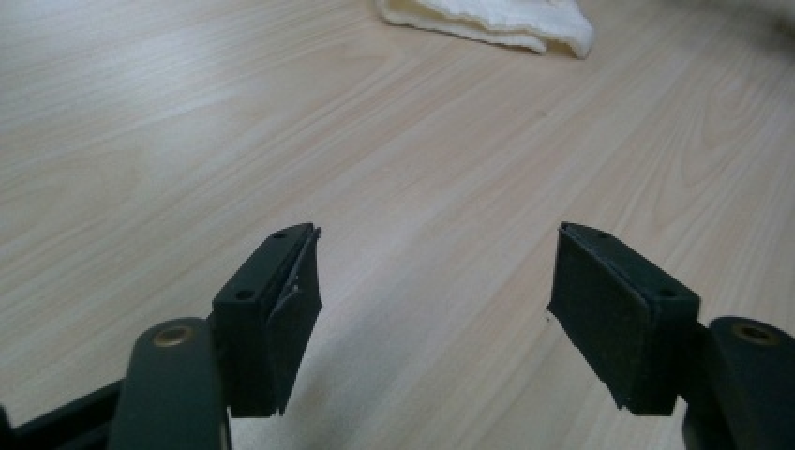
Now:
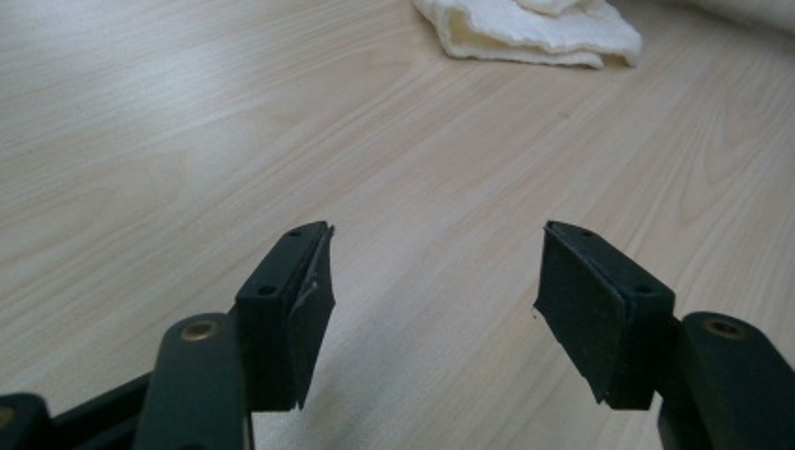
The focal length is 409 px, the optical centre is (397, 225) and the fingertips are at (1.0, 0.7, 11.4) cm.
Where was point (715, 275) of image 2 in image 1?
[687, 279]
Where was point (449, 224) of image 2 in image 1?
[417, 226]
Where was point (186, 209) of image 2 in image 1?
[139, 209]
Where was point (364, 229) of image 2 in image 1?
[330, 230]
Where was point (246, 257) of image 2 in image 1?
[201, 261]
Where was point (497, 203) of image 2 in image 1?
[468, 205]
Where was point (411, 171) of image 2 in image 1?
[380, 171]
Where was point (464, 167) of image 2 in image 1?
[435, 167]
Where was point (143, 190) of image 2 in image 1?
[93, 189]
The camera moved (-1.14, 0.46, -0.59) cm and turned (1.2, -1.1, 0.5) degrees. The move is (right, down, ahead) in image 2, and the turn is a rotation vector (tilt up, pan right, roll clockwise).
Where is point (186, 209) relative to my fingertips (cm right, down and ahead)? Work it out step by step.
Match in image 1: (139, 209)
Lens distortion: small
Corrected for the turn = (139, 209) rotated by (-1.2, 1.1, -0.5) degrees = (150, 220)
Parallax in x = 150 - 186 = -36 px
Pixels from centre = 150 - 397 = -247 px
Depth = (focal length · move right - pixels from centre · move ahead) / parallax = (409 · (-1.14) - (-247) · (-0.59)) / (-36) = (-466.26 - 145.73) / (-36) = -611.99 / (-36) = 17.0 cm
Right of the camera = (x - centre x) · depth / focal length = (186 - 397) · 17.0 / 409 = -8.8 cm
Down from the camera = (y - centre y) · depth / focal length = (209 - 225) · 17.0 / 409 = -0.7 cm
From the fingertips = (right, down, depth) - fingertips = (-8.8, -0.7, 17.0) - (1.0, 0.7, 11.4) = (-9.8, -1.4, 5.6) cm
Between the fingers? no
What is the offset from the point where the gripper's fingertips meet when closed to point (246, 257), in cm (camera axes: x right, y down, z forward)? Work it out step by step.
Match in image 1: (201, 261)
Lens distortion: small
Corrected for the turn = (201, 261) rotated by (-1.2, 1.1, -0.5) degrees = (211, 271)
Parallax in x = 211 - 246 = -35 px
Pixels from centre = 211 - 397 = -186 px
Depth = (focal length · move right - pixels from centre · move ahead) / parallax = (409 · (-1.14) - (-186) · (-0.59)) / (-35) = (-466.26 - 109.74) / (-35) = -576 / (-35) = 16.5 cm
Right of the camera = (x - centre x) · depth / focal length = (246 - 397) · 16.5 / 409 = -6.1 cm
Down from the camera = (y - centre y) · depth / focal length = (257 - 225) · 16.5 / 409 = 1.3 cm
From the fingertips = (right, down, depth) - fingertips = (-6.1, 1.3, 16.5) - (1.0, 0.7, 11.4) = (-7.1, 0.6, 5.1) cm
Between the fingers? no
